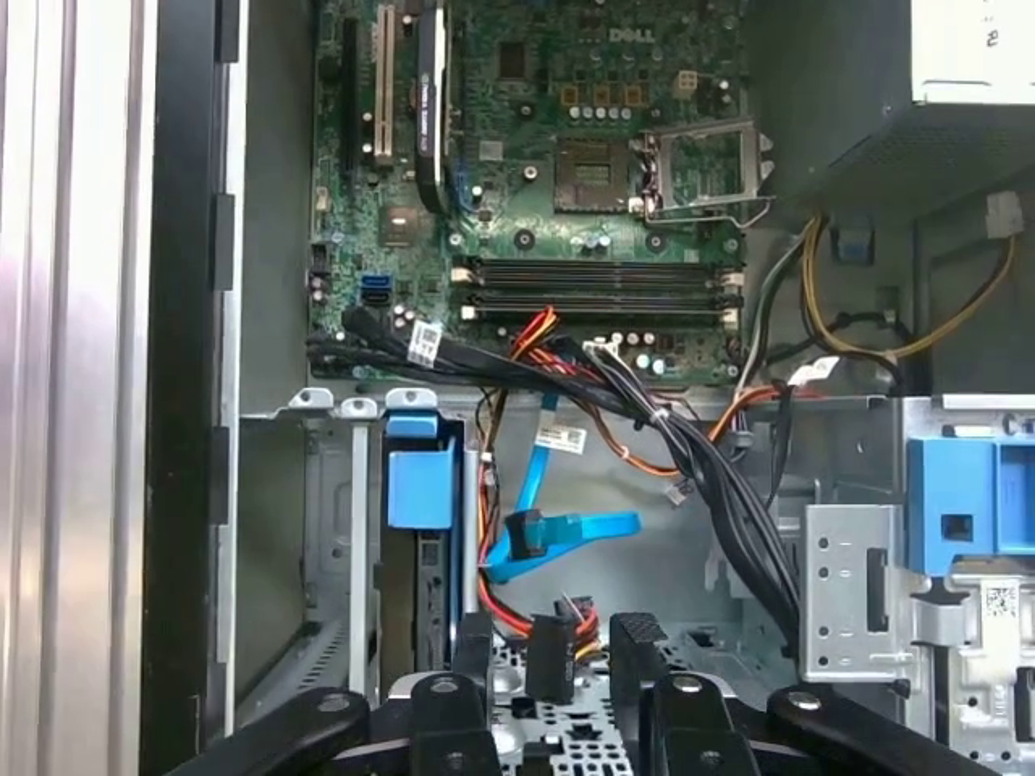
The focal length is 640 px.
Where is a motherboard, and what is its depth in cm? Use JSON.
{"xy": [523, 157], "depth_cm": 36.7}
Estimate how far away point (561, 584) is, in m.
0.38
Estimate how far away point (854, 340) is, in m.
0.38
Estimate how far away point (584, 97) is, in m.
0.37
